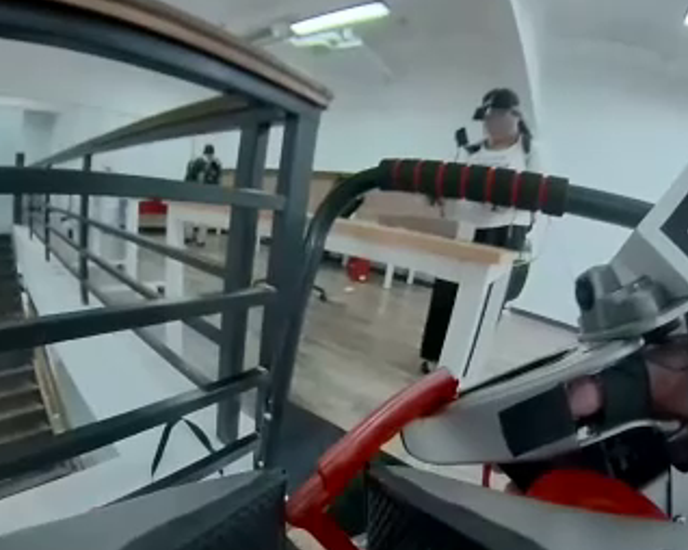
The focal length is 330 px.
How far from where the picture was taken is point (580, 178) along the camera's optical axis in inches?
130.20

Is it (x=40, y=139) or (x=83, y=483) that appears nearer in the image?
(x=83, y=483)

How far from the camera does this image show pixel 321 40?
11.489ft

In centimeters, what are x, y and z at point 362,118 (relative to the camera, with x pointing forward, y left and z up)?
(472.0, -28.9, 234.6)

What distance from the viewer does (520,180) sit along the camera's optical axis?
0.29 meters

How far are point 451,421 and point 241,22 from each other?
18.487ft

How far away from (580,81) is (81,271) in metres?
5.05

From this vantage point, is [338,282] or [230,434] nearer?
[230,434]

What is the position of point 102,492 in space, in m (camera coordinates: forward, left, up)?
(0.554, 0.559, -0.499)

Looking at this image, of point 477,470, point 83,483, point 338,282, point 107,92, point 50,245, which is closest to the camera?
point 83,483

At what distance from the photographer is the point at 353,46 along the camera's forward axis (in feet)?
11.67

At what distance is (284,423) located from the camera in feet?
1.28

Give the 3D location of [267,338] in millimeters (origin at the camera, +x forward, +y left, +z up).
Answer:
(654, 158, -131)

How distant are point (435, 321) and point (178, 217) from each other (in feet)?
4.88

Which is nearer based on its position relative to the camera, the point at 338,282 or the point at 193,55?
the point at 193,55

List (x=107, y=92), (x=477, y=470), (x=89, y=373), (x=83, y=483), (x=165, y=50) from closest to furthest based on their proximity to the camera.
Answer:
1. (x=165, y=50)
2. (x=83, y=483)
3. (x=477, y=470)
4. (x=89, y=373)
5. (x=107, y=92)

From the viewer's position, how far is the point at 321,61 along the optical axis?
4688mm

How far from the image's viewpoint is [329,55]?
4382 mm

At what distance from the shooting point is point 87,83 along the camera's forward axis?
13.727 feet

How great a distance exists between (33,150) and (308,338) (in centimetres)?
586.4

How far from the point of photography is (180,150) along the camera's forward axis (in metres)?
5.37

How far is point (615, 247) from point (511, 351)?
212.0cm

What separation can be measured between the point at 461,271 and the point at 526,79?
273.0 centimetres
